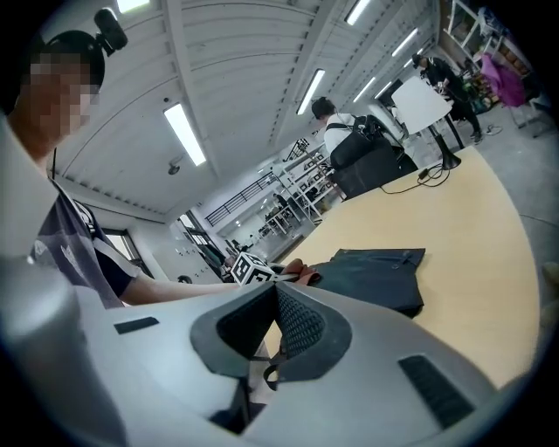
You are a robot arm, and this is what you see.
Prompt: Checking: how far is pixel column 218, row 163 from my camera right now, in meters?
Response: Around 2.864 m.

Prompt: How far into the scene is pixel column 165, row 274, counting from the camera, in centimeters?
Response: Around 166.5 cm.

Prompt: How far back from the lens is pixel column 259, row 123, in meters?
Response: Around 2.575 m.

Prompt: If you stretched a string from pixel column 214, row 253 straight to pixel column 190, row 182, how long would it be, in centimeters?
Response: Around 209.3 cm.

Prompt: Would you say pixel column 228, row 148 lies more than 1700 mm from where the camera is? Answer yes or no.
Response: Yes.

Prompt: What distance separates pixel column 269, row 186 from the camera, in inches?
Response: Around 158.2 in.

